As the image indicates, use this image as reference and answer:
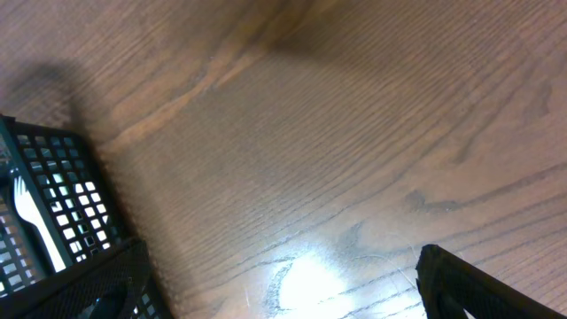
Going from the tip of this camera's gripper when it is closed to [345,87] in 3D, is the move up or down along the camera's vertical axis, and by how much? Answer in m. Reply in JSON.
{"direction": "up", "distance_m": 0.099}

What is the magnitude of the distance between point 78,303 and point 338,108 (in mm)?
234

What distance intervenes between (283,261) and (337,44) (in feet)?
0.687

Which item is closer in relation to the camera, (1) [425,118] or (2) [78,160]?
(1) [425,118]

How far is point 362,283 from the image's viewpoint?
26.8 centimetres

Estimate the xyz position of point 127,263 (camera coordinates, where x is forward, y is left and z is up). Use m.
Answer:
(0.085, 0.046, -0.031)

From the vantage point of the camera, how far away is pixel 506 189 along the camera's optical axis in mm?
245

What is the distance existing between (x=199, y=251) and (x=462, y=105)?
28.0 centimetres

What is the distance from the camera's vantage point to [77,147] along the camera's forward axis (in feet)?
0.945

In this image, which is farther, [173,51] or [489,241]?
[173,51]

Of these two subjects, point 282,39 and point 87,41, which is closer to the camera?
point 282,39

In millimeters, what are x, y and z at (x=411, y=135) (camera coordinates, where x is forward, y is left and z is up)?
(254, -116, 20)

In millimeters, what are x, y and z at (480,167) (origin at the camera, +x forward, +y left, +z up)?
(247, -173, -8)

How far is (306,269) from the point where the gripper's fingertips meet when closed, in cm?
19.6

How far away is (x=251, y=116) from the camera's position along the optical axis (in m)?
0.275

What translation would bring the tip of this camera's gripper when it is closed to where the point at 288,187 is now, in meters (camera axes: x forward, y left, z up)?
(0.179, -0.007, 0.007)

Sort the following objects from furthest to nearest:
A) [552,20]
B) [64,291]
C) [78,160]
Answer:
[78,160]
[552,20]
[64,291]

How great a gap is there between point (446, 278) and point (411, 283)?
212mm

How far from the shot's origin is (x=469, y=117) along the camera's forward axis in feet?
0.806

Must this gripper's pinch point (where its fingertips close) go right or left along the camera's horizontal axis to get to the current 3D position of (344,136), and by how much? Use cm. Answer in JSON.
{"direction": "right", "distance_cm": 5.8}

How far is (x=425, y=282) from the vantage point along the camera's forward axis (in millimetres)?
91

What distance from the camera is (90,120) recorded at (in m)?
0.301

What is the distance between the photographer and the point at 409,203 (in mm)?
258

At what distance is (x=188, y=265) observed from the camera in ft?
0.964

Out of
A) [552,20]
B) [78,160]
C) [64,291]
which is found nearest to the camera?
[64,291]

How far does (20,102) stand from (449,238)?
0.459m

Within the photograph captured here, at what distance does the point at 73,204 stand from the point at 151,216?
69mm
